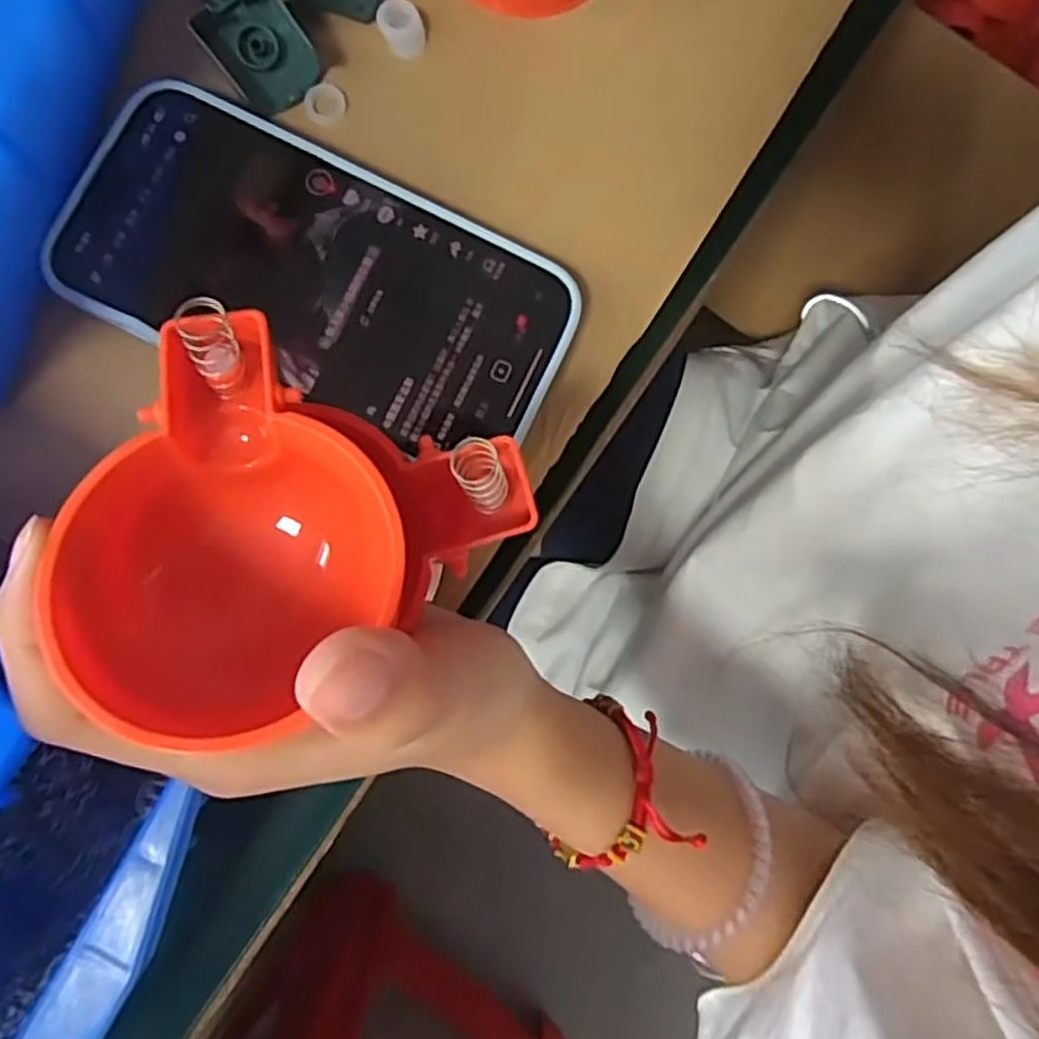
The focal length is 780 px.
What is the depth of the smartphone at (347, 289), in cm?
23.1
